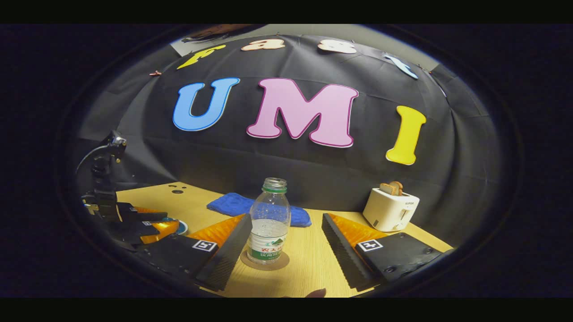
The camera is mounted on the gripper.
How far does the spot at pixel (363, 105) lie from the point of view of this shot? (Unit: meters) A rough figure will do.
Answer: roughly 0.52m
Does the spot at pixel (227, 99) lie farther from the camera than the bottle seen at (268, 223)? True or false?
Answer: true
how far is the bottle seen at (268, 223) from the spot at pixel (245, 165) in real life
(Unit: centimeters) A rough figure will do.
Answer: roughly 43cm
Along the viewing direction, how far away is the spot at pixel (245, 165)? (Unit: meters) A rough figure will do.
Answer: roughly 0.61m
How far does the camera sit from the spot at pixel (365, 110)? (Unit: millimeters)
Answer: roughly 523mm
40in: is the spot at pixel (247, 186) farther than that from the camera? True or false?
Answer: false
